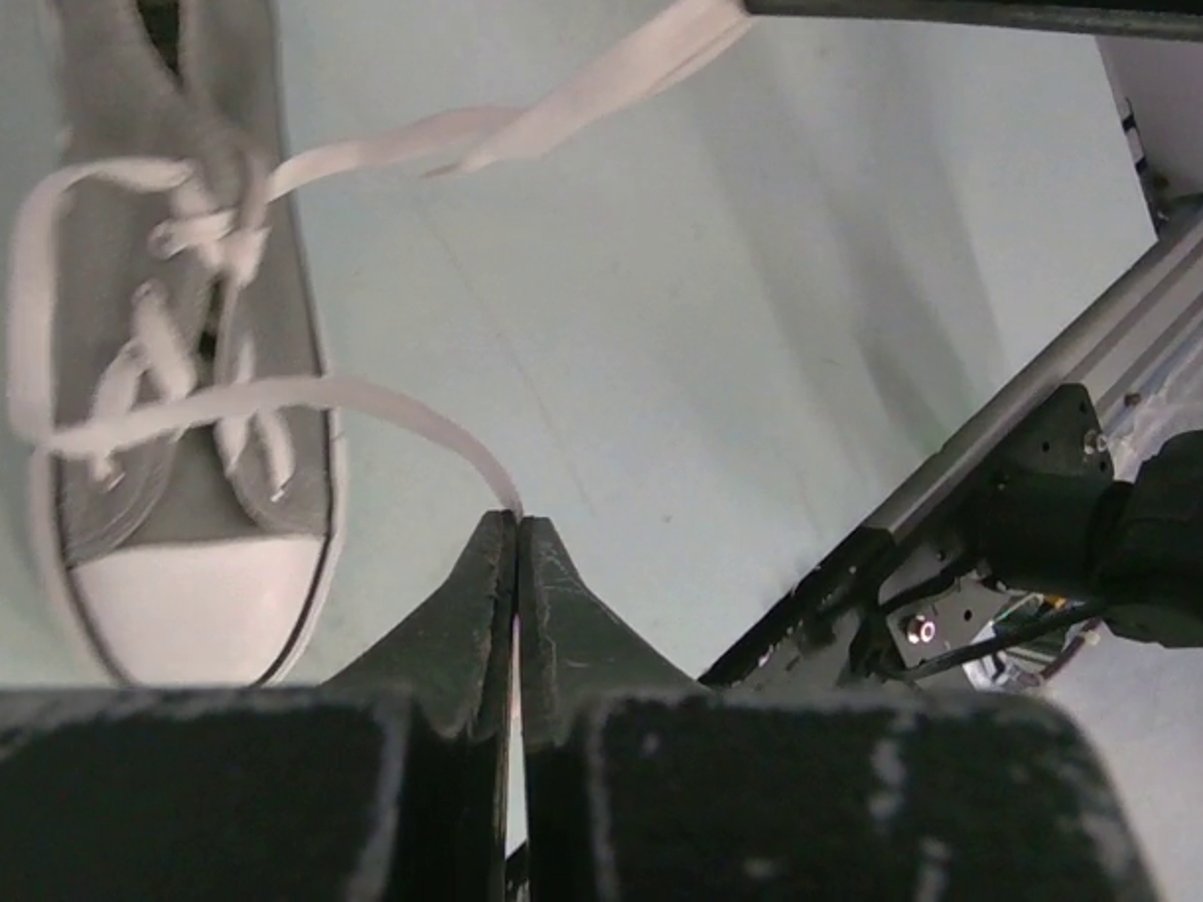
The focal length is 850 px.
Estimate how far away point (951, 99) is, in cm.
44.4
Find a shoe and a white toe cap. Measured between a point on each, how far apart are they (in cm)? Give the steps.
Shoe: pixel (184, 522), depth ≈ 23.5 cm
White toe cap: pixel (202, 606), depth ≈ 24.2 cm
Offset across the image ≈ 2.5 cm
Depth offset = 24.2 - 23.5 = 0.7 cm
Distance = sqrt(offset across the image^2 + depth offset^2) = sqrt(2.5^2 + 0.7^2) = 2.6 cm
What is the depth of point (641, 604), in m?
0.365
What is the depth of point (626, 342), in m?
0.357
